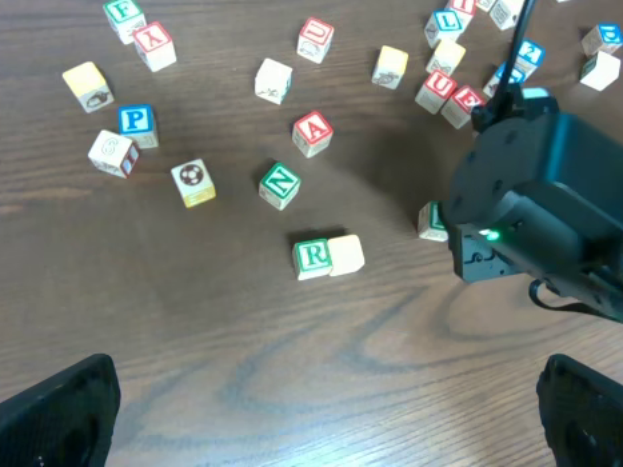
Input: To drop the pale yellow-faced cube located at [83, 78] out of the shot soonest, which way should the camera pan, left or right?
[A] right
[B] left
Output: [A]
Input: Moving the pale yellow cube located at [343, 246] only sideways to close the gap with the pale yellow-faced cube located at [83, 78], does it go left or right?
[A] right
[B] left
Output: [B]
